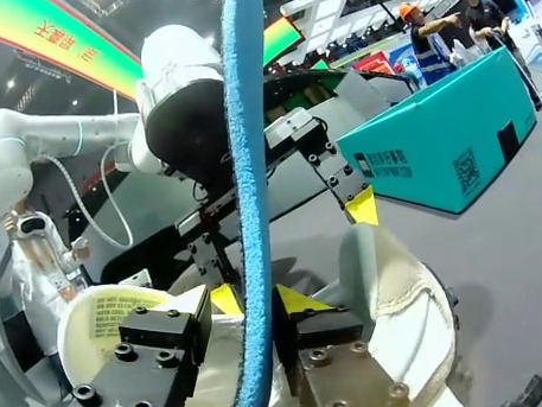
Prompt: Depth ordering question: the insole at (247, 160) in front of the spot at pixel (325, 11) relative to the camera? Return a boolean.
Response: true

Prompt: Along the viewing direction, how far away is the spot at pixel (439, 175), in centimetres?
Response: 25.7 centimetres

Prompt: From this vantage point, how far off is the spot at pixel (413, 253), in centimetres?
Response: 25.1 centimetres

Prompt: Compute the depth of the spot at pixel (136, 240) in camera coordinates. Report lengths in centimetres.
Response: 255.5 centimetres

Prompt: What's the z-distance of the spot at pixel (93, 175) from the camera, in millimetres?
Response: 4071 millimetres

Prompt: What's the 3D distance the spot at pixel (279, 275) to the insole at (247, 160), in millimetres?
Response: 367 millimetres

